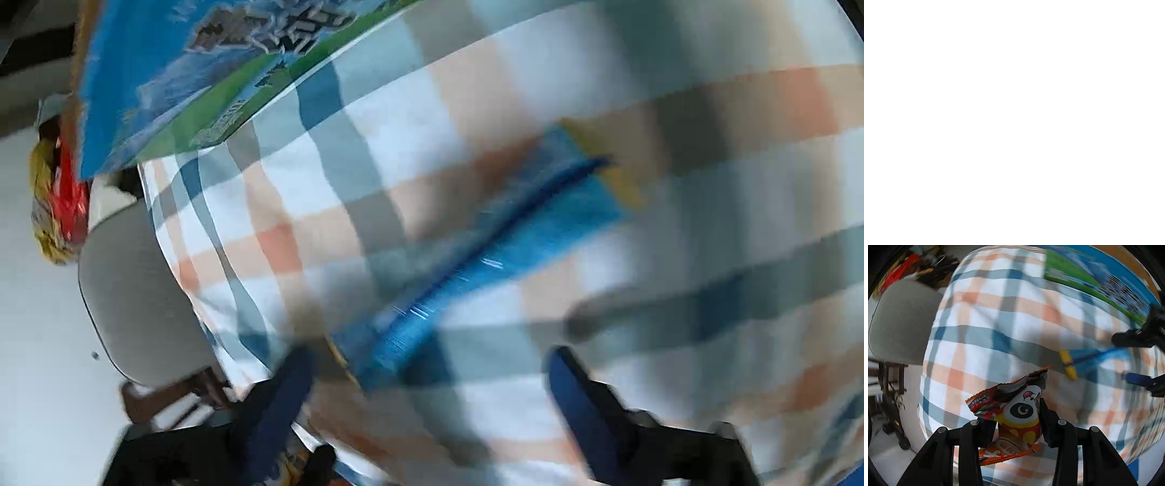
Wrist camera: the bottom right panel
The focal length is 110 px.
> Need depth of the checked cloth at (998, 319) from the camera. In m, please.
0.169 m
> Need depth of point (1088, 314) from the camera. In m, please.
0.163 m
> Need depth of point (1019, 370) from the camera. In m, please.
0.158 m
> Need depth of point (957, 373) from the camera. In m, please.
0.170 m
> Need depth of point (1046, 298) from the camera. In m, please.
0.169 m
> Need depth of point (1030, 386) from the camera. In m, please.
0.093 m
